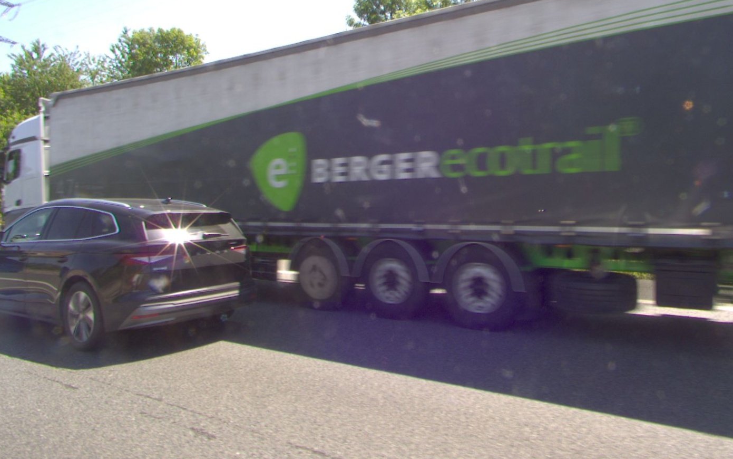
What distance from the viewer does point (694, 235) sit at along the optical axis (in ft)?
15.7

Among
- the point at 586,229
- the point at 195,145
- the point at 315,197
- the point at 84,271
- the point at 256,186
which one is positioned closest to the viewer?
the point at 586,229

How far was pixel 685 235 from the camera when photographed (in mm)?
4832

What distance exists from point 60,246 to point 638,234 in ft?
20.8

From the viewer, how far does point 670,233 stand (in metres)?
4.94

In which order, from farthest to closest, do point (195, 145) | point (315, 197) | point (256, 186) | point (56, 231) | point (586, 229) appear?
1. point (195, 145)
2. point (256, 186)
3. point (315, 197)
4. point (56, 231)
5. point (586, 229)

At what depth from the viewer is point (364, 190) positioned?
7.16 m

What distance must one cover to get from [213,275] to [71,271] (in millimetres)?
1468

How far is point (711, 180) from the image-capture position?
4.70 m

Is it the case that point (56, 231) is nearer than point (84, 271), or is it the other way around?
point (84, 271)

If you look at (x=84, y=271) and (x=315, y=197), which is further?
(x=315, y=197)

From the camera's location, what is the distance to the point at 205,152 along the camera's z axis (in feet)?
30.2

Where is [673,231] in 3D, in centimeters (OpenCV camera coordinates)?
(306, 2, 488)

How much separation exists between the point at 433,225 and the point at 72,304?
4170mm

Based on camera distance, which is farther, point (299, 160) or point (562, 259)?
point (299, 160)

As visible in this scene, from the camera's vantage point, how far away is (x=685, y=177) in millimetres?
4836

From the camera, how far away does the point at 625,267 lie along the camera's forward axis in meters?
5.75

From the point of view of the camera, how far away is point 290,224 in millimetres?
8060

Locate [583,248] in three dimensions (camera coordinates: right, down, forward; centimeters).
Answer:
(233, 20, 538)

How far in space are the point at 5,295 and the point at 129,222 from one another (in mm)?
2274

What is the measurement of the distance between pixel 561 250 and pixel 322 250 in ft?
11.3

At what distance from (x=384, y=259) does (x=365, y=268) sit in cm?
29

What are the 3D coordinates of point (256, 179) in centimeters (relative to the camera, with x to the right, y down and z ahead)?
(-174, -77, 851)
